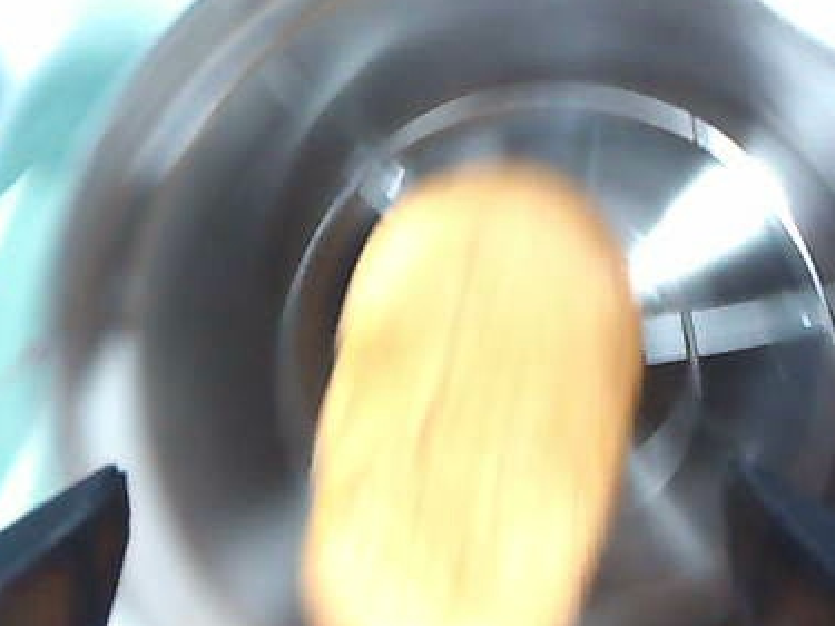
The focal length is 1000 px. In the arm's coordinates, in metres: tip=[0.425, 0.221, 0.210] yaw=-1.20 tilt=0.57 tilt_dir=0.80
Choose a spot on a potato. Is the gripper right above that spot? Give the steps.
Potato: at (473, 442)
Where the gripper would land: (486, 477)
Error right in the picture ≈ -0.002 m
Error up in the picture ≈ 0.005 m
Picture right, in the arm's axes = (cos(yaw), sin(yaw)) = (cos(-1.20), sin(-1.20)) = (0.362, -0.932)
Picture up, in the arm's axes = (-sin(yaw), cos(yaw)) = (0.932, 0.362)
Move = error right × picture right + error up × picture up = -0.002 × (0.362, -0.932) + 0.005 × (0.932, 0.362) = (0.004, 0.004) m
New position = tip + move = (0.425, 0.221) + (0.004, 0.004) = (0.429, 0.225) m
Length of the move = √(0.004² + 0.004²) = 0.006 m
Lined up (within 0.02 m)? 0.006 < 0.02, so yes
